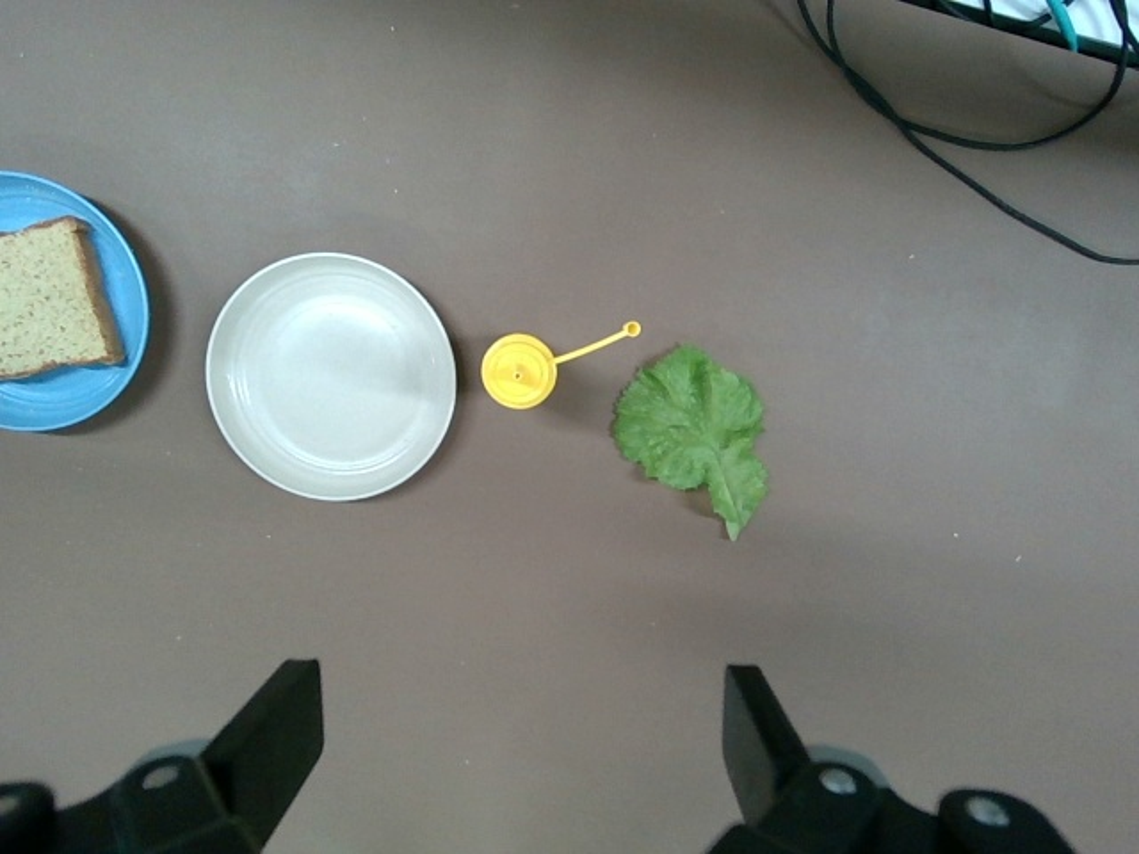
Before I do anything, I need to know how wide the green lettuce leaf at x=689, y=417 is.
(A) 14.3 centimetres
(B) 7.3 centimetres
A

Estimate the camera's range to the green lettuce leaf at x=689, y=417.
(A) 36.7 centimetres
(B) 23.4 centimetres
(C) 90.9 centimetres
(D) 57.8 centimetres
D

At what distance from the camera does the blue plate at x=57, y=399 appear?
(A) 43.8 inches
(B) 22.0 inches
B

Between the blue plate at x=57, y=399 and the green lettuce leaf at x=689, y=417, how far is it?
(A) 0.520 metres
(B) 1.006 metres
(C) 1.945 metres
A

